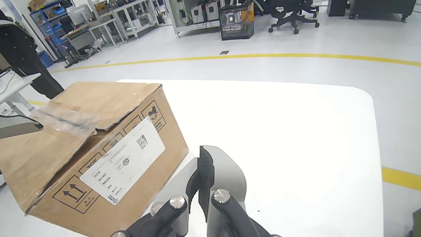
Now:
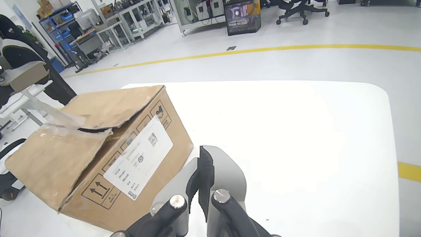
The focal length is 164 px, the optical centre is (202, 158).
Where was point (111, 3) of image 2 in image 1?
[106, 0]
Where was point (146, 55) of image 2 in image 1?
[139, 54]
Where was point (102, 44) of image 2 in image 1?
[94, 40]
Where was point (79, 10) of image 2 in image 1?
[72, 4]
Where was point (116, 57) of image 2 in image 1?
[107, 54]
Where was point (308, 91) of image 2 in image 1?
[298, 93]
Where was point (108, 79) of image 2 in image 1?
[99, 76]
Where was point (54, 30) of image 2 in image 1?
[45, 23]
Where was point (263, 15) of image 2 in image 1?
[256, 22]
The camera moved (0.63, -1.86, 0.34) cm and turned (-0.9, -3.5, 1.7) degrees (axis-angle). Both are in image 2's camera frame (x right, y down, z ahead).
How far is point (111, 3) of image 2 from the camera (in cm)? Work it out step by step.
In image 1: (106, 0)
Lens distortion: too large to triangulate
Estimated depth ≈ 405.2 cm
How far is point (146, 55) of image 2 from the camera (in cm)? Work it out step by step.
In image 1: (139, 54)
Lens distortion: small
Without the rotation = (139, 54) rotated by (0.9, 3.5, -1.7) degrees = (147, 54)
Parallax in x = 147 - 146 = 1 px, too small to triangulate
Estimated depth ≈ 305.9 cm
